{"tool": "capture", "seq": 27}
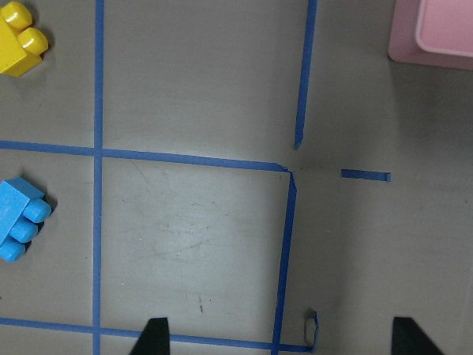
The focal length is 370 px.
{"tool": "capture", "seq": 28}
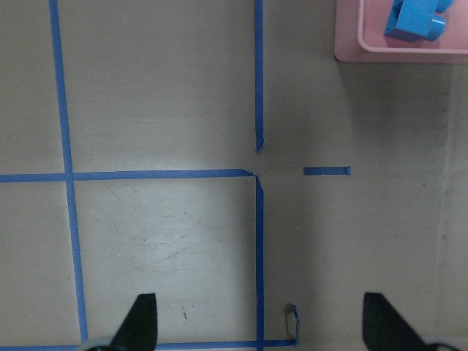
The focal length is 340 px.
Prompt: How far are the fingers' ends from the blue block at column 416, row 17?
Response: 14.6 inches

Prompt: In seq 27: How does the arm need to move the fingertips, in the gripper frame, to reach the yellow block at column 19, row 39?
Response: 10.6 inches left, 7.7 inches up and 10.1 inches forward

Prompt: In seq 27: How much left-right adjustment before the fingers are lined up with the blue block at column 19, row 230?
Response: 11.7 inches left

